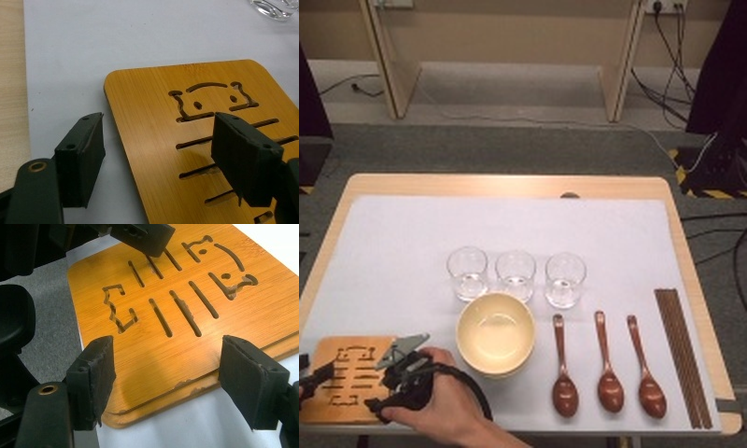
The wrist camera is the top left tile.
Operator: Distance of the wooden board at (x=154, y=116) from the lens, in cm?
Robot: 12.2
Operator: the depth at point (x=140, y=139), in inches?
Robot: 4.4
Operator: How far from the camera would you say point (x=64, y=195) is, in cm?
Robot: 6.8
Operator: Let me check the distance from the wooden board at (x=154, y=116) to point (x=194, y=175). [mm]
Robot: 40
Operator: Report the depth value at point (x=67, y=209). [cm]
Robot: 7.9
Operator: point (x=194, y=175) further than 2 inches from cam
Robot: yes
